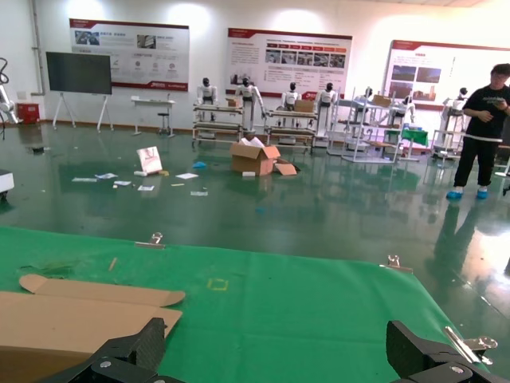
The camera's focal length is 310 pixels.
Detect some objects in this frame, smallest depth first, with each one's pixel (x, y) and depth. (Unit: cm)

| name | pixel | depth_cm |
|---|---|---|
| brown cardboard box | [51, 329] | 42.6 |
| brown cardboard box | [245, 158] | 450.4 |
| wall poster board | [433, 73] | 665.4 |
| brown cardboard box | [306, 106] | 676.4 |
| black display screen | [86, 73] | 706.8 |
| wall poster board | [271, 60] | 726.2 |
| wall poster board | [142, 55] | 727.5 |
| white standing desk | [138, 102] | 756.6 |

